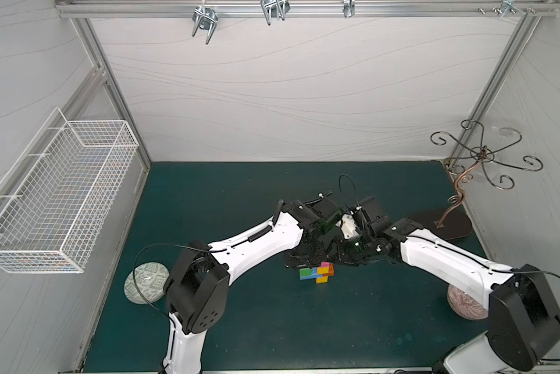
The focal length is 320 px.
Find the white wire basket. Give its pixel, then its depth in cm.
(49, 213), 69.5 cm
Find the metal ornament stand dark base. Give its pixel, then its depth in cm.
(442, 222), 102.9 cm
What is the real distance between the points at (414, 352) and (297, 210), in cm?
50.5
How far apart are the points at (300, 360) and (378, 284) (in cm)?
30.7
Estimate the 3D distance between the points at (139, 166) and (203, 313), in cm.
92.2
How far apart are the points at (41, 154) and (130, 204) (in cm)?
48.4
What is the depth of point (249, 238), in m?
0.538
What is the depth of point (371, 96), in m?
1.055
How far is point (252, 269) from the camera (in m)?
0.561
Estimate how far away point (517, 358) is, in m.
0.452
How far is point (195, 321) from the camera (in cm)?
49.0
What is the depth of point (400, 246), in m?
0.610
